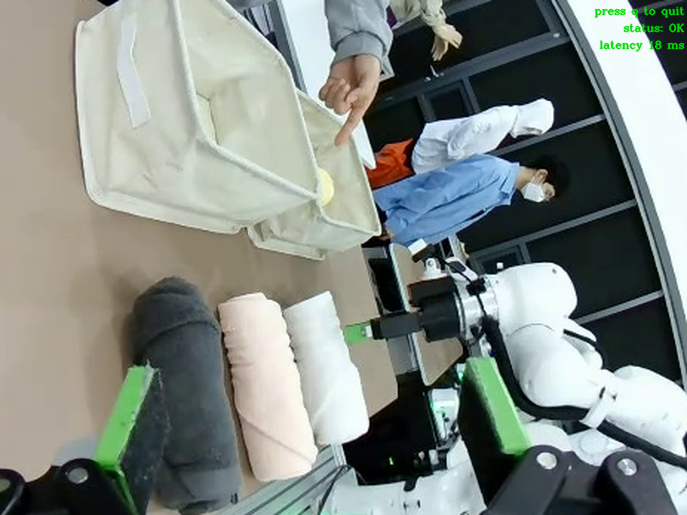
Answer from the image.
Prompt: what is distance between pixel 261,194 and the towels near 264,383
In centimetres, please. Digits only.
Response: 20.9

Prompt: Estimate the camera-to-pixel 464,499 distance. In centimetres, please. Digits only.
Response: 96.7

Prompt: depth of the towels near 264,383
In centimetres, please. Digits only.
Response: 57.7

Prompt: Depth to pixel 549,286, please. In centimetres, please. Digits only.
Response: 73.0

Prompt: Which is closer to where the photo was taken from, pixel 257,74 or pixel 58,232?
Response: pixel 58,232

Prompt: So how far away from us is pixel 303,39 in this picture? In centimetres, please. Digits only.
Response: 145.6

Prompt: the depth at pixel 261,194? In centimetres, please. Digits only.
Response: 57.8

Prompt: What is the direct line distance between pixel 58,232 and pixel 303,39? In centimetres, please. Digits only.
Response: 121.3

